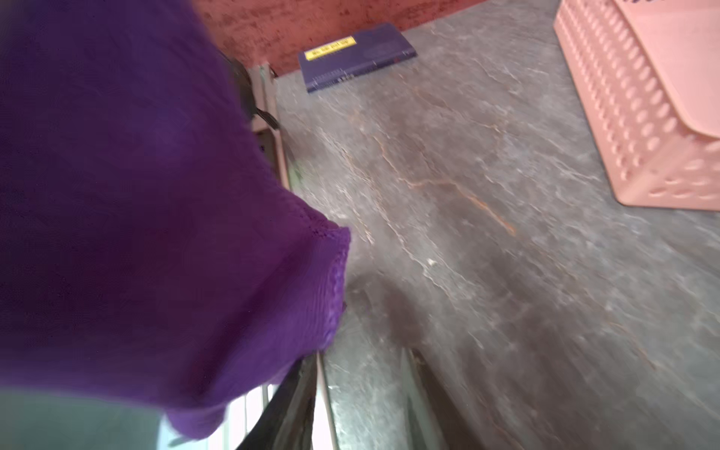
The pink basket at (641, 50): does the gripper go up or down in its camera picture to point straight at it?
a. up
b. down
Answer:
a.
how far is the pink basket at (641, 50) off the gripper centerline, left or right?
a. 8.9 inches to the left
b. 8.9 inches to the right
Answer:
b.
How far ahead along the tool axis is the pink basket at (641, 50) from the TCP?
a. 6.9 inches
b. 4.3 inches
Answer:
a.
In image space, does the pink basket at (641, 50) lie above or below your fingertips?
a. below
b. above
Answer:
b.
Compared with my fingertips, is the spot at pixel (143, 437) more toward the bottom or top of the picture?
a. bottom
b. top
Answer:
a.
